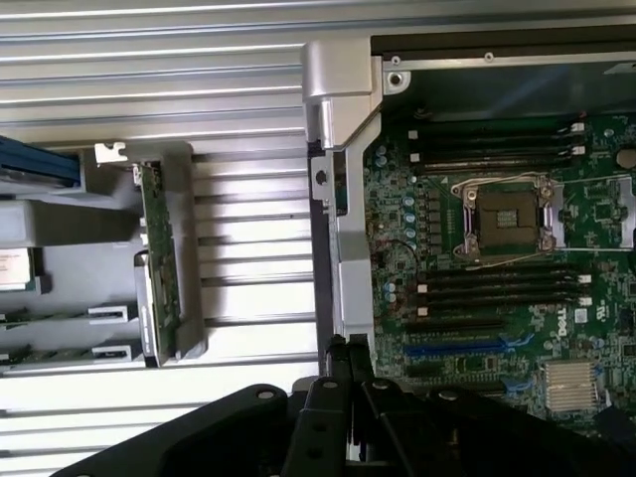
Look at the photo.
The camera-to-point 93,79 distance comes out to 36.9cm.
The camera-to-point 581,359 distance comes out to 35.9cm.
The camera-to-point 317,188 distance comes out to 22.3cm.
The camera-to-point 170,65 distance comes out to 36.8cm.
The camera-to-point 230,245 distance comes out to 37.4cm.
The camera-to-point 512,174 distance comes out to 35.5cm.
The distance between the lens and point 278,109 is 36.9cm.
